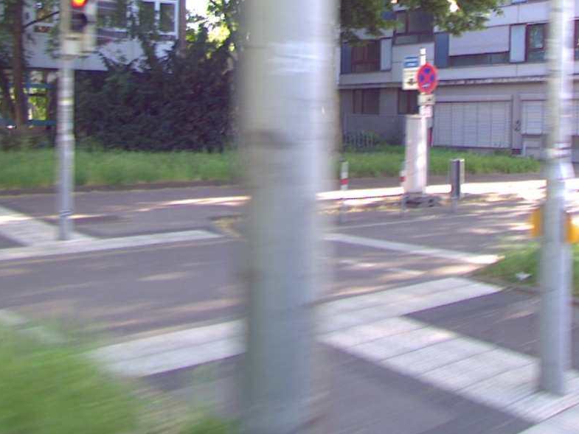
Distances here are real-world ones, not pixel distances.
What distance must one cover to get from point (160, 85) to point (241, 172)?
1058 centimetres

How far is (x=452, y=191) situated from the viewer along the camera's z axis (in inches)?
563

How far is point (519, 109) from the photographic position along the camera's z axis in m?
34.8

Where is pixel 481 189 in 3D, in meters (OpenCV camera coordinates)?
(4.57, -0.66, 17.62)

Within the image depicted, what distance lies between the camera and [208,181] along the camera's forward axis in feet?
53.9

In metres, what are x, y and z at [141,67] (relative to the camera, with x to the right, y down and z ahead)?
(-6.44, -6.28, 31.39)

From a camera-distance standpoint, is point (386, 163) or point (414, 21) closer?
point (386, 163)

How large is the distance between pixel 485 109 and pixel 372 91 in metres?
10.3

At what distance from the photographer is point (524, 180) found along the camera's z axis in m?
20.2

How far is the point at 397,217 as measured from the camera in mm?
12524

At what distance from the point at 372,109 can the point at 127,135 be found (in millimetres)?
19396

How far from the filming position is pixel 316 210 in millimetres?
13629

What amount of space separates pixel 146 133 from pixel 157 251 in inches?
720

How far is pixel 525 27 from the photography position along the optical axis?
34.2 meters

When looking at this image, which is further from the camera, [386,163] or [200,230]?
[386,163]

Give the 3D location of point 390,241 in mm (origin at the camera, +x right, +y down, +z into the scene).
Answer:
(1310, 290, 9611)

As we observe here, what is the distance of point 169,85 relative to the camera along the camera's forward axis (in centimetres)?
2650

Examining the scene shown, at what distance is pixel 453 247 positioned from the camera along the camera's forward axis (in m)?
9.08

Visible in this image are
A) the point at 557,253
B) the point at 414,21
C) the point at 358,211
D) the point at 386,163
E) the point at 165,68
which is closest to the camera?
the point at 557,253

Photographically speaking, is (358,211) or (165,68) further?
(165,68)

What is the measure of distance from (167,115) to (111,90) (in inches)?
116

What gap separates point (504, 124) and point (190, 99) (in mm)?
16345

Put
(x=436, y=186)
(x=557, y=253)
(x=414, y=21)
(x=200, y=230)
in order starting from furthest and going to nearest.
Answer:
(x=414, y=21) → (x=436, y=186) → (x=200, y=230) → (x=557, y=253)
